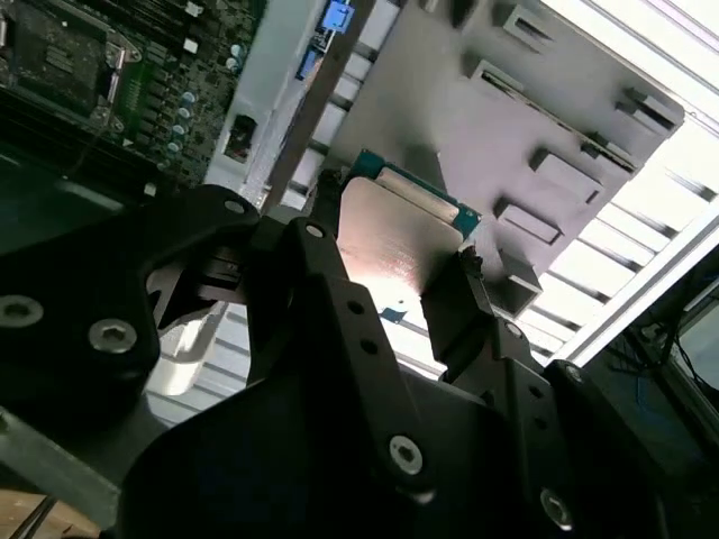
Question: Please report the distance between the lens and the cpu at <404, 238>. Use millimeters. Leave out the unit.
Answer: 145

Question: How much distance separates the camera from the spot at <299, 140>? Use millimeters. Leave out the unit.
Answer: 339

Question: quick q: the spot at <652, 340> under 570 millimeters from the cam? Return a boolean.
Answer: false

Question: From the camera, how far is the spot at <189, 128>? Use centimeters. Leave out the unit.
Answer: 33.5

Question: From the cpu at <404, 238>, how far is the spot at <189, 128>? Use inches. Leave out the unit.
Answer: 10.1

